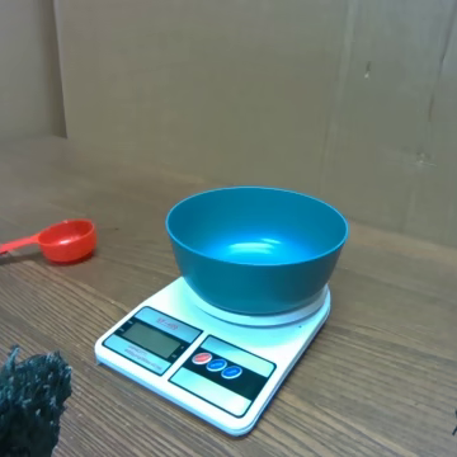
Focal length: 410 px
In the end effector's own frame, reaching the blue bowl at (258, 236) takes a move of 0.016 metres to the left, 0.130 metres down and 0.343 metres forward.
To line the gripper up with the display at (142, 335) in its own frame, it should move 0.111 metres to the left and 0.159 metres down.
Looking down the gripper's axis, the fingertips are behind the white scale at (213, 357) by 0.187 metres.
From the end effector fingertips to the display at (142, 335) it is 0.284 metres.
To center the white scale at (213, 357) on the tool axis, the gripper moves 0.047 metres to the left and 0.163 metres down.
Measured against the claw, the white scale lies left.
